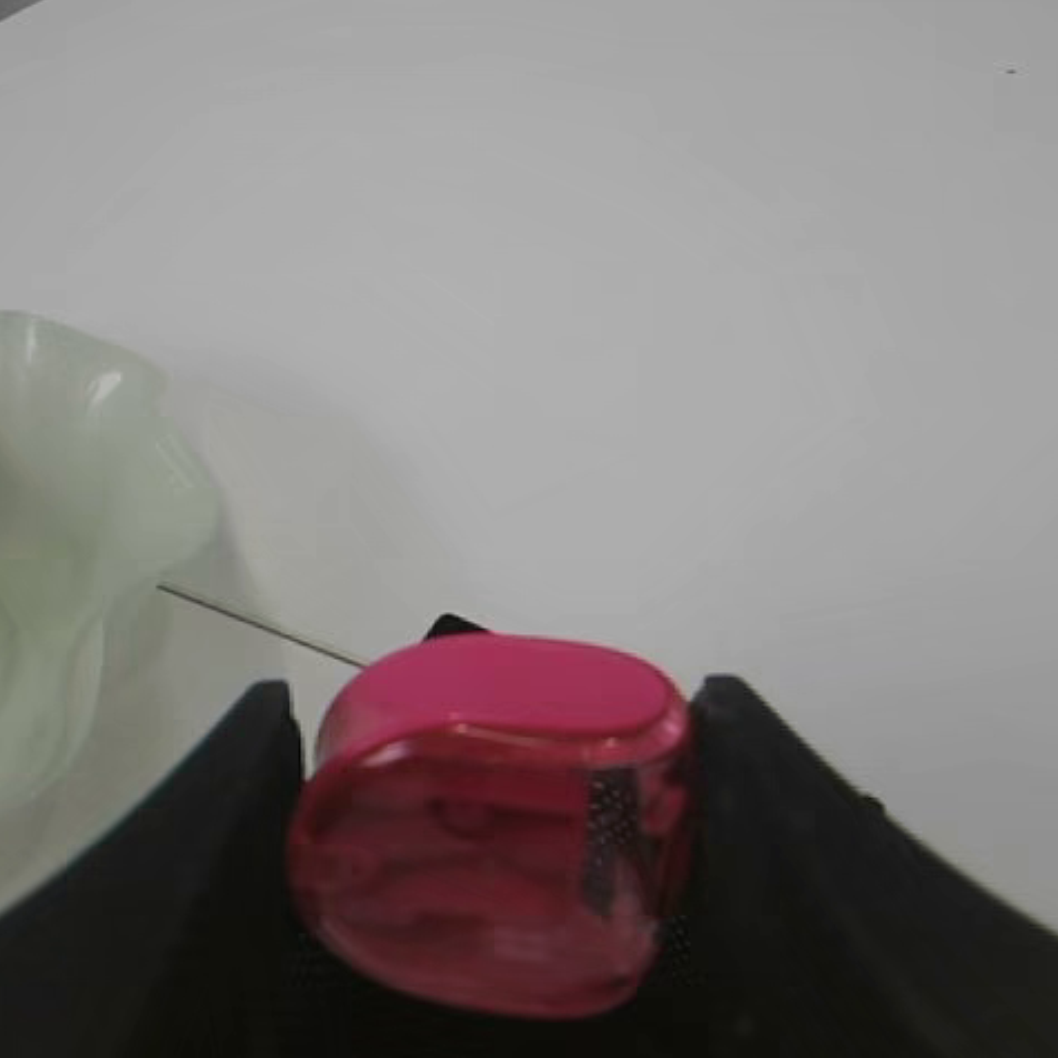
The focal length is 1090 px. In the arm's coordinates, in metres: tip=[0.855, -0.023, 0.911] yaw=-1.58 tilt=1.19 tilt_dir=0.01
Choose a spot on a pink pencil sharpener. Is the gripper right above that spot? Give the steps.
Pink pencil sharpener: at (493, 834)
Going straight down, the gripper lands at: (488, 710)
Gap right in the image: about 0.000 m
Gap up in the image: about -0.019 m
Image right, in the arm's axes = (cos(yaw), sin(yaw)) = (cos(-1.58), sin(-1.58)) = (-0.009, -1.000)
Image up, in the arm's axes = (-sin(yaw), cos(yaw)) = (1.000, -0.009)
Move = gap right * image right + gap up * image up = 0.000 * (-0.009, -1.000) + (-0.019) * (1.000, -0.009) = (-0.019, 0.000) m
Target = tip + move = (0.855, -0.023) + (-0.019, 0.000) = (0.836, -0.023) m
Distance to move = sqrt((-0.019)^2 + 0.000^2) = 0.019 m
Lined up (within 0.02 m)? 0.019 < 0.02, so yes
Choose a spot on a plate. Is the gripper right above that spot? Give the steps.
Plate: at (30, 655)
Going straight down, the gripper lands at: (488, 710)
Gap right in the image: about -0.135 m
Gap up in the image: about 0.119 m
Image right, in the arm's axes = (cos(yaw), sin(yaw)) = (cos(-1.58), sin(-1.58)) = (-0.009, -1.000)
Image up, in the arm's axes = (-sin(yaw), cos(yaw)) = (1.000, -0.009)
Move = gap right * image right + gap up * image up = -0.135 * (-0.009, -1.000) + 0.119 * (1.000, -0.009) = (0.120, 0.134) m
Target = tip + move = (0.855, -0.023) + (0.120, 0.134) = (0.975, 0.111) m
Distance to move = sqrt(0.120^2 + 0.134^2) = 0.180 m
Lined up (within 0.02 m)? 0.180 >= 0.02, so no
